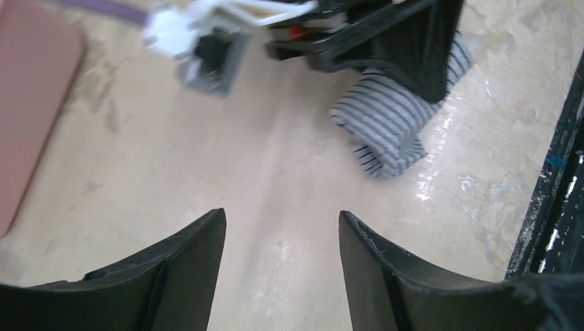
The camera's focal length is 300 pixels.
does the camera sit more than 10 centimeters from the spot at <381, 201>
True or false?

true

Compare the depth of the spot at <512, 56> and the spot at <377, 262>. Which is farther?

I think the spot at <512, 56>.

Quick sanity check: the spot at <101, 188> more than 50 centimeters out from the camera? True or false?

false

